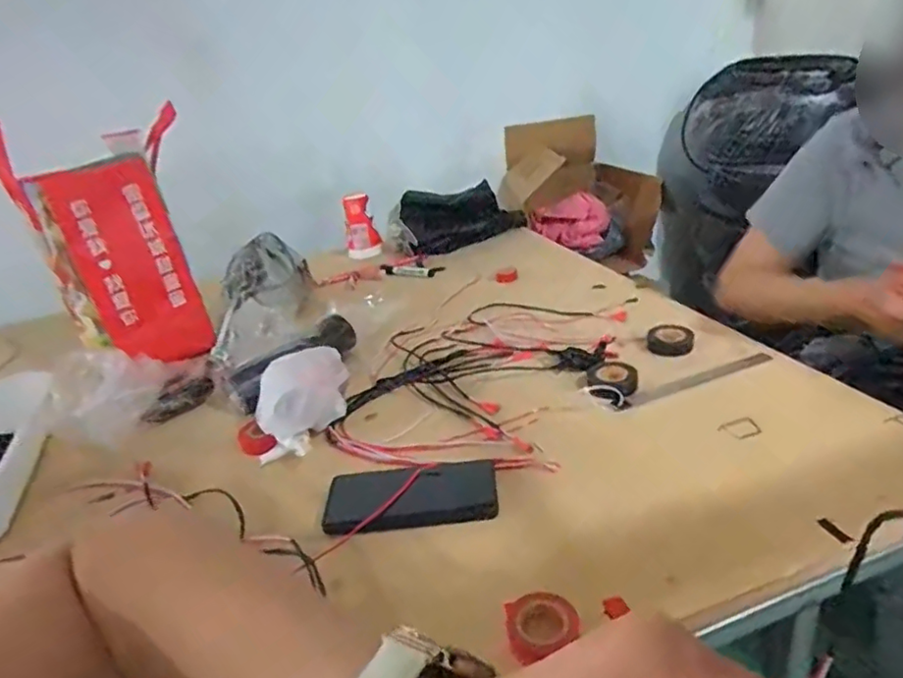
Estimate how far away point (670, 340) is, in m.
0.770
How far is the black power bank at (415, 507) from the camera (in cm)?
58.1
